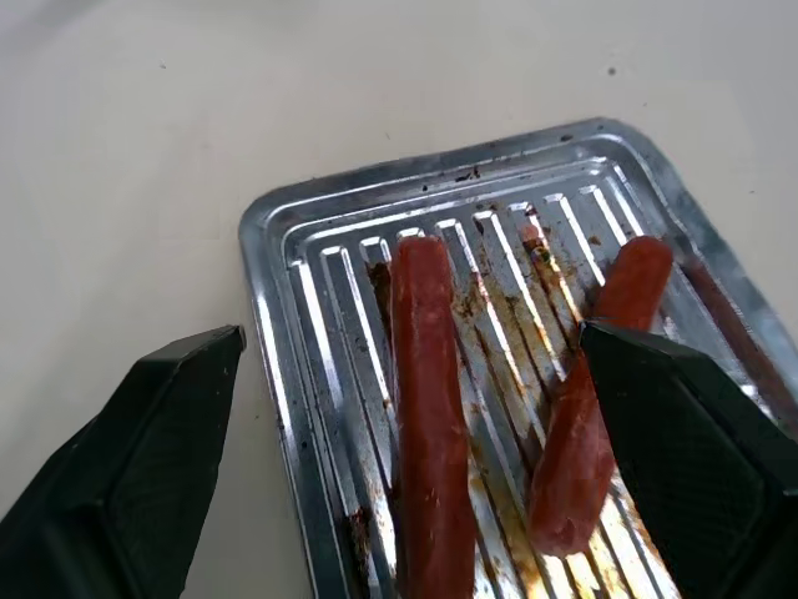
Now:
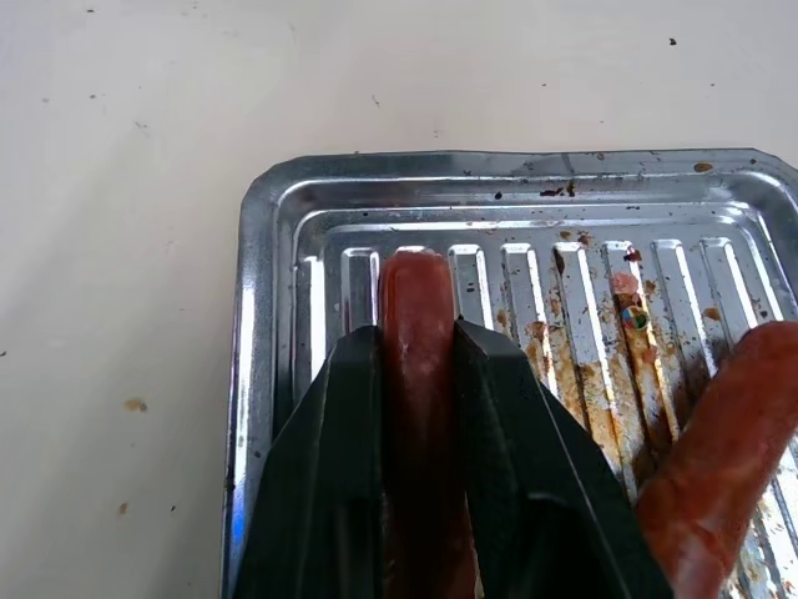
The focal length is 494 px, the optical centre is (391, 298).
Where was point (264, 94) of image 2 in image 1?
[296, 120]
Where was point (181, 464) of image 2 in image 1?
[254, 392]
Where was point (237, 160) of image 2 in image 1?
[279, 171]
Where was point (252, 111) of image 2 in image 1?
[288, 134]
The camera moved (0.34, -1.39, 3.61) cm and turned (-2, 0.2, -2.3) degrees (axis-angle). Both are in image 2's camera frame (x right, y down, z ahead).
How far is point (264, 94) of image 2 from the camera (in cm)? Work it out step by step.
Match in image 1: (296, 120)
Lens distortion: small
Without the rotation = (296, 120) rotated by (2, -0.2, 2.3) degrees = (301, 96)
Disparity in x = 301 − 264 = 37 px
Pixels from centre = 301 − 391 = -90 px
Depth = (focal length × move right − pixels from centre × move ahead) ÷ disparity = (494 × 0.34 − (-90) × 3.61) ÷ 37 = (167.96 − (-324.9)) ÷ 37 = 492.86 ÷ 37 = 13.3 cm
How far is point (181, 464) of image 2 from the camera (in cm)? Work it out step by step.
Match in image 1: (254, 392)
Lens distortion: small
Without the rotation = (254, 392) rotated by (2, -0.2, 2.3) degrees = (250, 369)
Disparity in y = 369 − 464 = -95 px
Pixels from centre = 369 − 298 = 71 px
Depth = (focal length × move down − pixels from centre × move ahead) ÷ disparity = (494 × (-1.39) − 71 × 3.61) ÷ (-95) = (-686.66 − 256.31) ÷ (-95) = -942.97 ÷ (-95) = 9.9 cm
